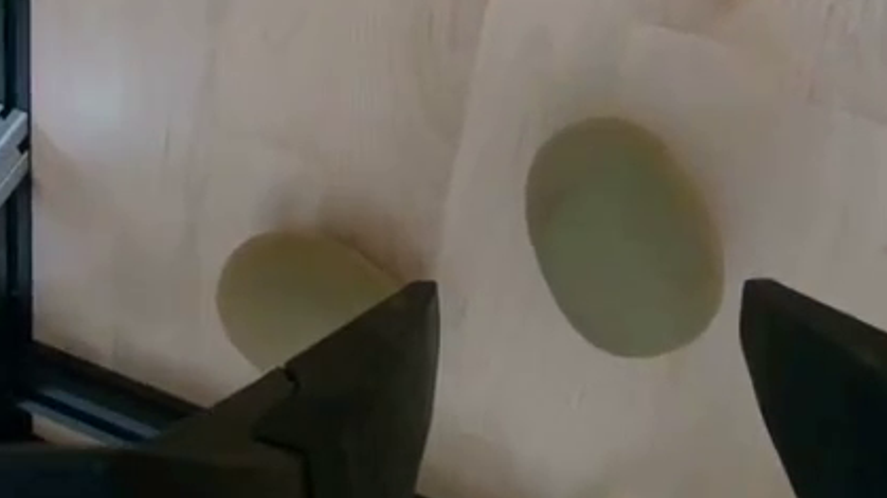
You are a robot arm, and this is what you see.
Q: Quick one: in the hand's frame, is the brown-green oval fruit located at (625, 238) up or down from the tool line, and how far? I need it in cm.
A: down: 2.5 cm
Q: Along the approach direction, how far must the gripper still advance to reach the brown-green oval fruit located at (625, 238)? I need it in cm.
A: roughly 8.3 cm
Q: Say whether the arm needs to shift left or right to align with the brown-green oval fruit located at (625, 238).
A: right
